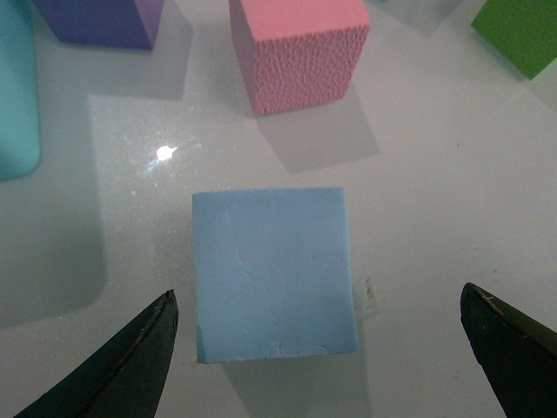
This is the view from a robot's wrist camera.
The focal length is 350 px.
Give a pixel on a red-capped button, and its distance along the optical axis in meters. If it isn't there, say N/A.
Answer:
N/A
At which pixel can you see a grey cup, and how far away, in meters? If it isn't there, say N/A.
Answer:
N/A
Locate any block and estimate the distance from the camera (meters). If it isn't there, say N/A.
Answer:
column 273, row 271, 0.123 metres
